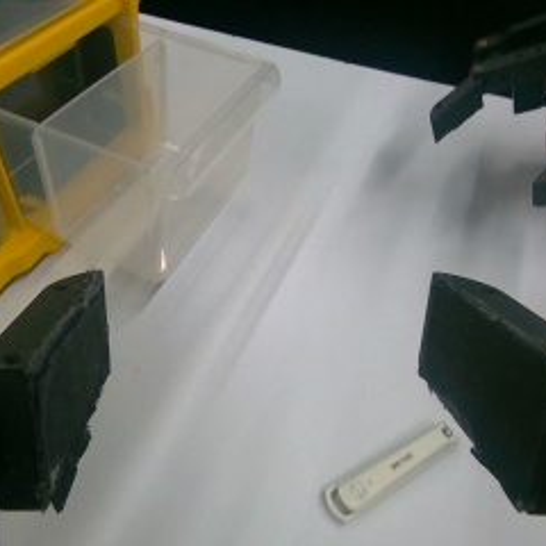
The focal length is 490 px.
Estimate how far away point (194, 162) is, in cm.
22.7
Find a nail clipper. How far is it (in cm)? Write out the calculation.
Pixel: (390, 472)
Endpoints: (328, 509), (453, 438)
Size in the image = sqrt((453 - 328)**2 + (509 - 438)**2) = 144 px
Actual size ~ 6.8 cm
Distance = focal length * actual size / size in the image = 490 * 6.8 / 144 = 23.1 cm
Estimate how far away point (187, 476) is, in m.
0.227
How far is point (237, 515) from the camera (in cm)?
21.7
